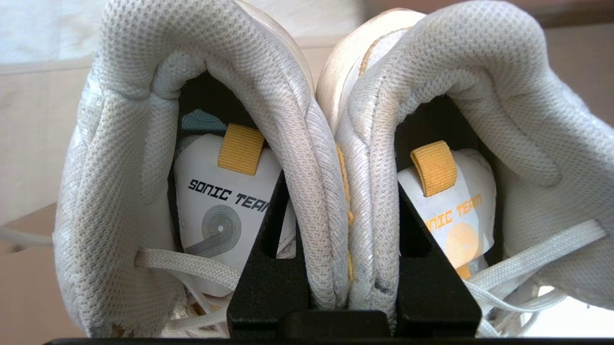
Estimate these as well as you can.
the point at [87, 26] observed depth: 21.0 in
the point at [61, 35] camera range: 20.9 in
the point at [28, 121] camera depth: 19.9 in
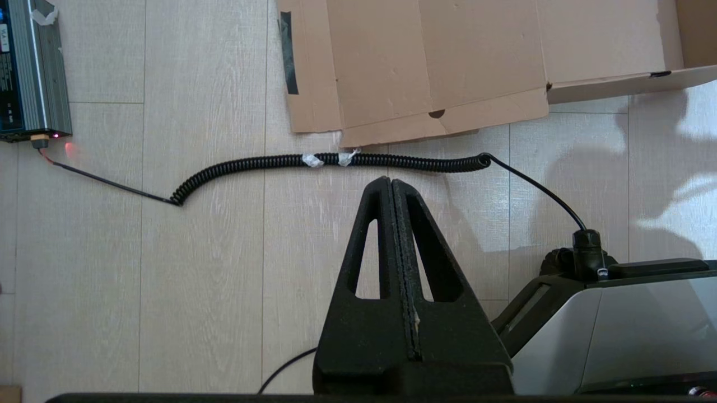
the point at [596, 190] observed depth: 24.1 in
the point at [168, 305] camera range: 24.0 in
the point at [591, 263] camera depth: 14.9 in
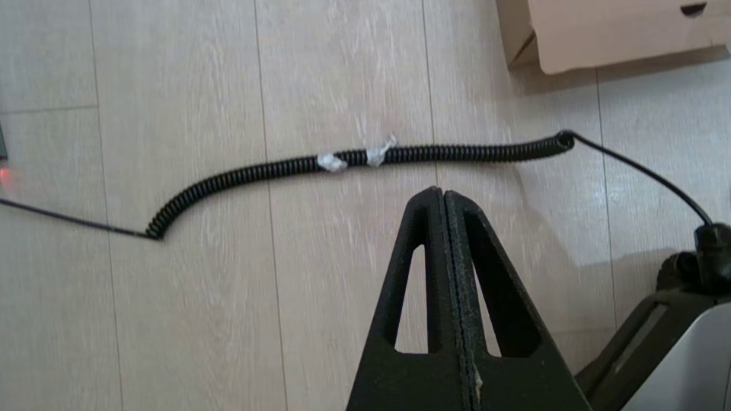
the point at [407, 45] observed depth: 24.0 in
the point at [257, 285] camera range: 24.4 in
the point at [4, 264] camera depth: 25.4 in
